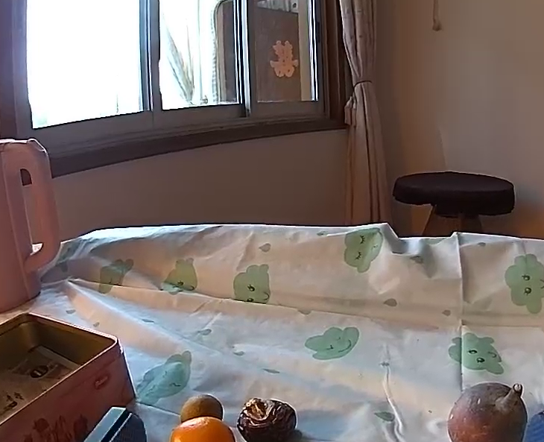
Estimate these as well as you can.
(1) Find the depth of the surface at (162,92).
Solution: Depth: 1.65 m.
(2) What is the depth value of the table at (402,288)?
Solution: It's roughly 0.43 m from the lens.
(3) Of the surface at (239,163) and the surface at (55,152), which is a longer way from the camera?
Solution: The surface at (239,163), it's more distant.
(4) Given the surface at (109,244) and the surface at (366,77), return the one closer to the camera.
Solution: The surface at (109,244) is the nearer one.
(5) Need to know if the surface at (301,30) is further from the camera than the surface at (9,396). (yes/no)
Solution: yes
